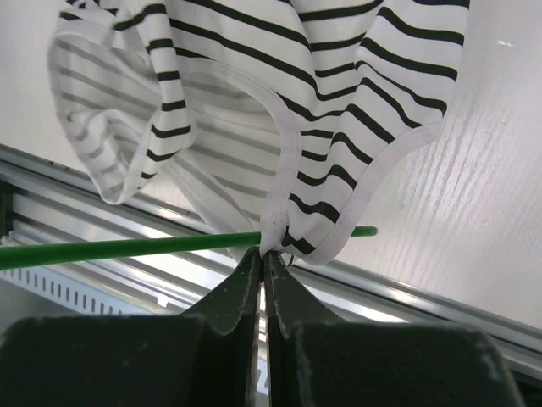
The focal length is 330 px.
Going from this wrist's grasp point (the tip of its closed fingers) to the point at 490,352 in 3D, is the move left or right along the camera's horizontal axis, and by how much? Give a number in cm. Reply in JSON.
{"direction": "right", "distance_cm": 2.6}

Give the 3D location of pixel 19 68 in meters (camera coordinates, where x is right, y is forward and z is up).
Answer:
(-0.231, 0.302, 0.127)

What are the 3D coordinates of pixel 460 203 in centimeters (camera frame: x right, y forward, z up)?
(13.4, 23.3, 0.2)

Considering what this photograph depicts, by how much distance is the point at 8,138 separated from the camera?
328mm

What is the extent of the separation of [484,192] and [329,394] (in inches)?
9.64

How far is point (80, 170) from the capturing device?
12.31 inches

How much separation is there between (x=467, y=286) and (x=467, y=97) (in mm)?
136

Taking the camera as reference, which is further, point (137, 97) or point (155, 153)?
point (137, 97)

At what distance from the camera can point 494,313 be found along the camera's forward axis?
0.813 ft

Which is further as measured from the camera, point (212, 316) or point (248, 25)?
point (248, 25)

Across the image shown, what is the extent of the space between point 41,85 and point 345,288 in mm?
328

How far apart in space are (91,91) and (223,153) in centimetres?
12.2

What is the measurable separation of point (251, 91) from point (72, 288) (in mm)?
290

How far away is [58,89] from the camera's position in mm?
270

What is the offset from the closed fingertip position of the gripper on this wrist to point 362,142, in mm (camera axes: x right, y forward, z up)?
(57, 46, 57)

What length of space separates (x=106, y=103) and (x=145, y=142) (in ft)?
0.24

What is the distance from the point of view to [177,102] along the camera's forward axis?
0.21m

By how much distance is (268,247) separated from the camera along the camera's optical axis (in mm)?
147

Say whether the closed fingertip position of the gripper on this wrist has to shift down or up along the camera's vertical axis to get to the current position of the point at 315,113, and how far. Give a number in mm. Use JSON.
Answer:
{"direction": "up", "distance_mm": 84}

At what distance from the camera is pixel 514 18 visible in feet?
0.65

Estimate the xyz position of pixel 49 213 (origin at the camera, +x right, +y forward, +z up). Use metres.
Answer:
(-0.227, 0.337, -0.007)

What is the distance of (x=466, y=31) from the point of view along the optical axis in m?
0.21

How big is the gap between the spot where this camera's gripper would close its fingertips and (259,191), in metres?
0.12

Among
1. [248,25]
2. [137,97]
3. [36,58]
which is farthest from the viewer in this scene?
[36,58]

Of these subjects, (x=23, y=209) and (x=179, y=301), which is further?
(x=23, y=209)

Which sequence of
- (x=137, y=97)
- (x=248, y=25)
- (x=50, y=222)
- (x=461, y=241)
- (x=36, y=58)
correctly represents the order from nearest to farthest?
(x=248, y=25)
(x=461, y=241)
(x=137, y=97)
(x=36, y=58)
(x=50, y=222)

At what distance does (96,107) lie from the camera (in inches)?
10.80
